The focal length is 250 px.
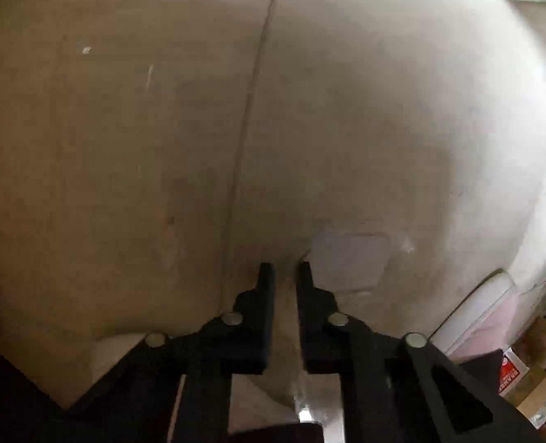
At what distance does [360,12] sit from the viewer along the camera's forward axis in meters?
0.07

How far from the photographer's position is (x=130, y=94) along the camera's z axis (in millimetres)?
74

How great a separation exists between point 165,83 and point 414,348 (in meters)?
0.12

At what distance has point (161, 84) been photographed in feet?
0.25

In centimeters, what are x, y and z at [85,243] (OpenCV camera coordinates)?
(-8.9, 1.2, 9.5)

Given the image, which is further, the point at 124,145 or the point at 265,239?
the point at 265,239

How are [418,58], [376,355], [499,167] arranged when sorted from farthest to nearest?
[499,167]
[418,58]
[376,355]

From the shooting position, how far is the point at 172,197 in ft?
0.31

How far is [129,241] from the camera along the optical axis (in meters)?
0.10

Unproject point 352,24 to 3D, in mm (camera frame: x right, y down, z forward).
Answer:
(32, -81, 76)

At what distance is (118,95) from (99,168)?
3.0 cm

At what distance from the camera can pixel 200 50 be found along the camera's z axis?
2.86 inches

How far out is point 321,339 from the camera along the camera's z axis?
0.255 feet

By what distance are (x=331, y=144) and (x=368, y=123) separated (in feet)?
0.07

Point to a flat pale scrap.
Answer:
[347,266]

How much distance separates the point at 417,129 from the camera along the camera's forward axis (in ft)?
0.33

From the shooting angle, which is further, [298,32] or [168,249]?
[168,249]

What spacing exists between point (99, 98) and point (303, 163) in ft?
0.29
